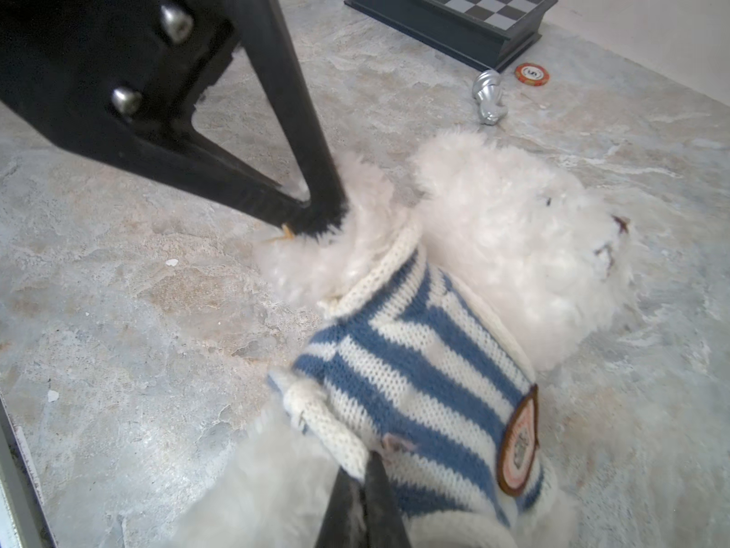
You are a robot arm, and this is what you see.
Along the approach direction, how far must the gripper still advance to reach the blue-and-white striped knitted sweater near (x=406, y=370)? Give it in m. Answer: roughly 0.017 m
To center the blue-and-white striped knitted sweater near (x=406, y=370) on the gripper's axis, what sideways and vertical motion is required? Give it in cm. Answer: right 1.8 cm / up 2.2 cm
